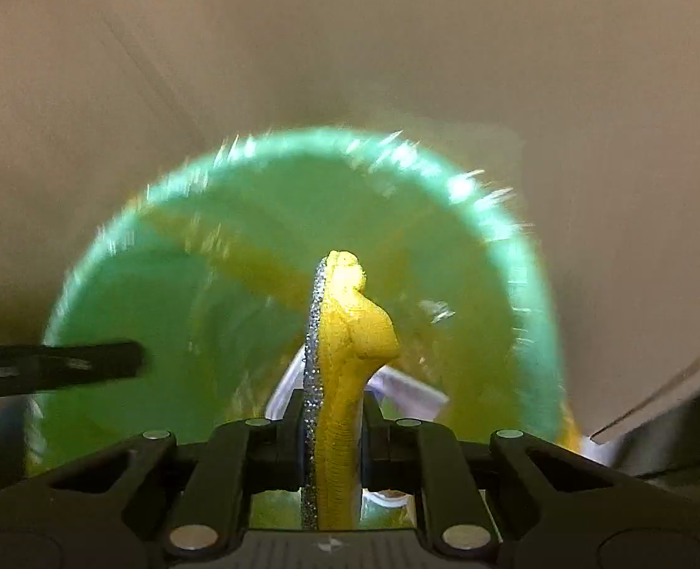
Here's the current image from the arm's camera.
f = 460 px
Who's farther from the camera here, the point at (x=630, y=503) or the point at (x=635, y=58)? point at (x=635, y=58)
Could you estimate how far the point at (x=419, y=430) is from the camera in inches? 3.7
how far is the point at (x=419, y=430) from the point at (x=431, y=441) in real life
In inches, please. 0.2
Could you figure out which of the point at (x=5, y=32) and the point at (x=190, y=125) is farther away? point at (x=190, y=125)
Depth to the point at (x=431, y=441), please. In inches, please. 3.4
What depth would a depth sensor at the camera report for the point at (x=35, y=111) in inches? 8.8
